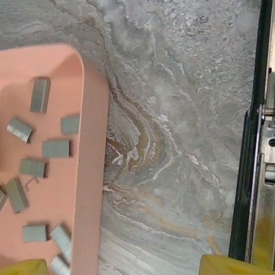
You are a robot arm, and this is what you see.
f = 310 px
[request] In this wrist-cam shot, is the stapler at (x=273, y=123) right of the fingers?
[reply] yes
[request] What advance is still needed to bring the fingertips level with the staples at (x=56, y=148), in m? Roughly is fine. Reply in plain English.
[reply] The staples at (x=56, y=148) lies ahead of the gripper tips, along the gripper axis, by 0.15 m.
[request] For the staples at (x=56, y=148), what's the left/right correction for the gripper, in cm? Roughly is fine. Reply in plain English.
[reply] Lining my fingers up with the staples at (x=56, y=148) takes a sideways move of 5 cm to the left.
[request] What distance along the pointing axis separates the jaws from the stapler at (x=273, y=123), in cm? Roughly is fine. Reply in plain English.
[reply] In the gripper's forward direction, the gap from the tips to the stapler at (x=273, y=123) measures 7 cm.
